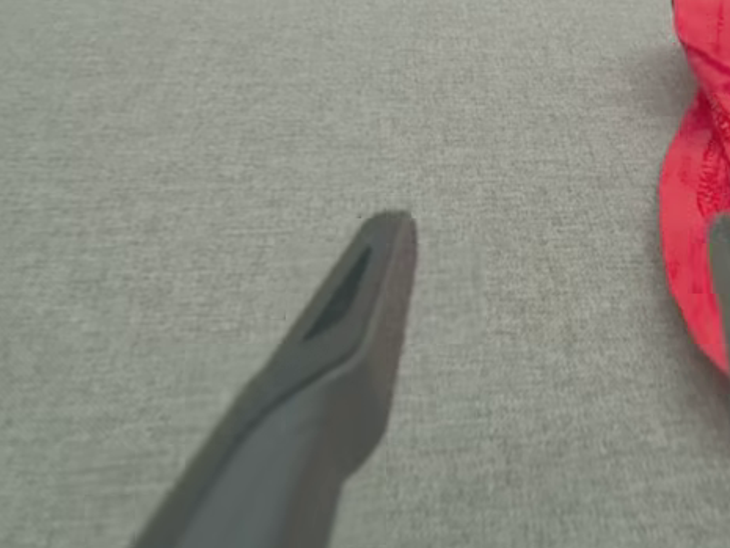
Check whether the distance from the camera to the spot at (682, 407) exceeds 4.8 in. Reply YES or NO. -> YES
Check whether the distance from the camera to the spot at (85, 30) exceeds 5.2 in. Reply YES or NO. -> YES
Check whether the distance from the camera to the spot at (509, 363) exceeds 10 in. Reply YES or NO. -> NO
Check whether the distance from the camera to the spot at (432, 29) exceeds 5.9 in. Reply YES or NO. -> YES
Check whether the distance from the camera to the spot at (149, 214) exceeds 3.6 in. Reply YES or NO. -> YES
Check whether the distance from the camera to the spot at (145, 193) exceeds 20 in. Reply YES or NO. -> NO
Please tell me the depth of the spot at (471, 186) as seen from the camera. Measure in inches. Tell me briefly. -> The z-distance from the camera to the spot at (471, 186) is 8.3 in.
